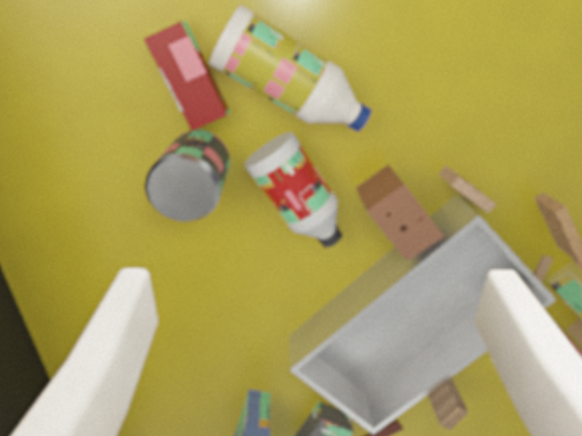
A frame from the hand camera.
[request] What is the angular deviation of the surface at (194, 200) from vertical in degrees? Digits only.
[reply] 90
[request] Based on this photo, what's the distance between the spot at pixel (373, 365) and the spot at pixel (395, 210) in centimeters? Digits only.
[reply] 29.1
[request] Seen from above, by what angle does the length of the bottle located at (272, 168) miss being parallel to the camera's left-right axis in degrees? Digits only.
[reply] 56
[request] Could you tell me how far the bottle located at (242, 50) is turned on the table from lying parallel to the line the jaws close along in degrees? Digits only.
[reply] 30
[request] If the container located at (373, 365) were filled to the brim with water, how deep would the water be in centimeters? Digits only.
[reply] 6.1
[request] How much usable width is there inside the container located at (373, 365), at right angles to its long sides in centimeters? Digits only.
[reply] 15.4
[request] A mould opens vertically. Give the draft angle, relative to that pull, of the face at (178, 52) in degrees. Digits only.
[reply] 90
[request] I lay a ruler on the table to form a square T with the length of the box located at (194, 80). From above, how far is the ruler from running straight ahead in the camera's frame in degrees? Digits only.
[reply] 67
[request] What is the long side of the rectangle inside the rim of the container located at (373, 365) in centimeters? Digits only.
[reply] 29.6
